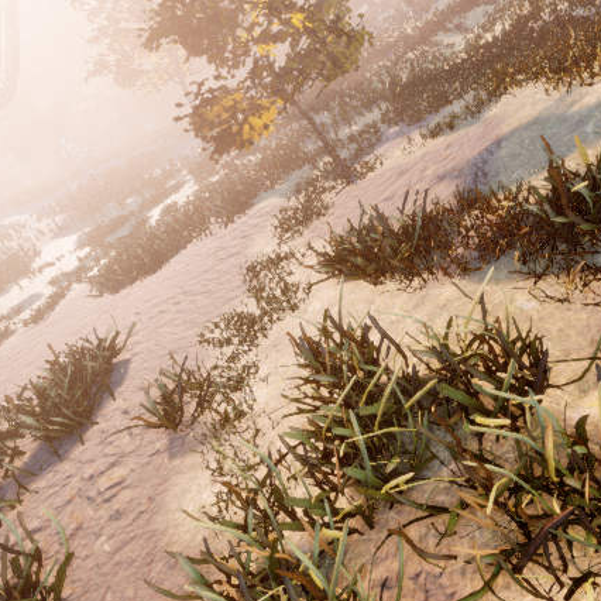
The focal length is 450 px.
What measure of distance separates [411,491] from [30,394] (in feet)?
37.8

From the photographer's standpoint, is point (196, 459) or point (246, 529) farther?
point (196, 459)

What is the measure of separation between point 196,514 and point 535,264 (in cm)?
547

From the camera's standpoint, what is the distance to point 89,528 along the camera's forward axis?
21.8 feet

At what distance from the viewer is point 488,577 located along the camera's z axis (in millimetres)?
3490

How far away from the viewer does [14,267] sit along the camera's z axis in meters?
28.1

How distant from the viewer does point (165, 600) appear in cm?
511

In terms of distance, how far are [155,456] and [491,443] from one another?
17.6 feet

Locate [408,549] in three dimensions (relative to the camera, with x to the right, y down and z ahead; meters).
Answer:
(0.99, 2.25, 4.07)

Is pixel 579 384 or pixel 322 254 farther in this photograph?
pixel 322 254

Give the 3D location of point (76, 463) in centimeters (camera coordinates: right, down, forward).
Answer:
(-391, 286, 823)

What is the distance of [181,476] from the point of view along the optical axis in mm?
6823

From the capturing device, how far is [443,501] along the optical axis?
13.8ft

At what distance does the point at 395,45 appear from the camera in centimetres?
3511

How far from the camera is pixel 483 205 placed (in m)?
7.36

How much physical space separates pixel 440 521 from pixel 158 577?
3430mm

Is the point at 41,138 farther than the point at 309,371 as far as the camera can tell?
Yes

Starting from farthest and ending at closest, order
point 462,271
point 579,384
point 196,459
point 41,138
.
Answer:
point 41,138 → point 196,459 → point 462,271 → point 579,384

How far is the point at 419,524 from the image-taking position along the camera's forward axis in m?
4.19

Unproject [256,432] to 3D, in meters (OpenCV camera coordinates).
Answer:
(-0.62, 1.88, 6.53)

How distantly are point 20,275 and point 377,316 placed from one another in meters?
26.5

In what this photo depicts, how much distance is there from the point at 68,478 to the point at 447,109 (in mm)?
12908

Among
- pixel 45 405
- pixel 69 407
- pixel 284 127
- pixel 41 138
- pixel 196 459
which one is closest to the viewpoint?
pixel 196 459
